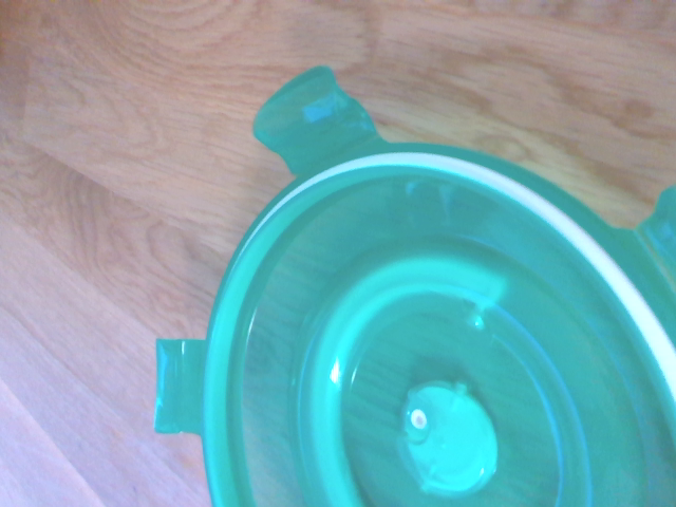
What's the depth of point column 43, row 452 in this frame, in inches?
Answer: 14.3
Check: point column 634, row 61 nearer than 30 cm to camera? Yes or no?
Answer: Yes.
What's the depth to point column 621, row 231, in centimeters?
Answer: 14.9
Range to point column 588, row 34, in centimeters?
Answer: 15.2
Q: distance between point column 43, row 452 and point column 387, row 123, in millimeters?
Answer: 291
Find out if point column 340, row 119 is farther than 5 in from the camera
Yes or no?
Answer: Yes.
